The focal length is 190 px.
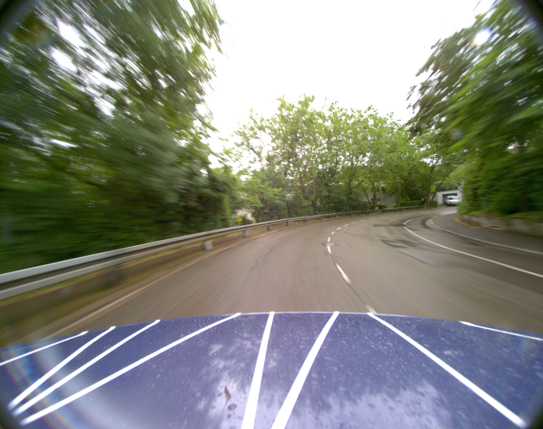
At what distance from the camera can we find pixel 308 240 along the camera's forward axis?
10751mm

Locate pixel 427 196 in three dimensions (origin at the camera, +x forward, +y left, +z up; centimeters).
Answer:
(4583, -3735, 490)

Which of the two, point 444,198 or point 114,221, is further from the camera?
point 444,198

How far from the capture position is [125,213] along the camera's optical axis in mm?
7887

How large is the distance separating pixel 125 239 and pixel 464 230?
17244 millimetres

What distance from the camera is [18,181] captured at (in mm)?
4654

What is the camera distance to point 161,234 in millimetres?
9388

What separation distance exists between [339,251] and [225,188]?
7.37 metres

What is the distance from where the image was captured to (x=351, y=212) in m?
30.0

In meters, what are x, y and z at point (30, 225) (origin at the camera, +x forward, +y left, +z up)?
(4.55, 5.78, -0.21)

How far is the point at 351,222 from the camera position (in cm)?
2139

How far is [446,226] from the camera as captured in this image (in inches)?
511

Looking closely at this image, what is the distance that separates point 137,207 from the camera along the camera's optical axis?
30.4ft

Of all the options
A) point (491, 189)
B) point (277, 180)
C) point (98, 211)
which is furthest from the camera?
point (277, 180)

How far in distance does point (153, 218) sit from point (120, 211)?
1.24 m

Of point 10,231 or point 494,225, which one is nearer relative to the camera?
point 10,231

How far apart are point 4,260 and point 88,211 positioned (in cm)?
340

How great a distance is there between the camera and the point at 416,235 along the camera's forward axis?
11.0m

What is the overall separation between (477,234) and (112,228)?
1669 cm

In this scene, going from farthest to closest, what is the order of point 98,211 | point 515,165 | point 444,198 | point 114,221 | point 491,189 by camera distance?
point 444,198 → point 491,189 → point 515,165 → point 114,221 → point 98,211

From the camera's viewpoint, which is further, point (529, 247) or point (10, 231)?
point (529, 247)

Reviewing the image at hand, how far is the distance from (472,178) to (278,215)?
15822 millimetres

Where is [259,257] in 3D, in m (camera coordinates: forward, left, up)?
(7.36, 0.51, -1.56)
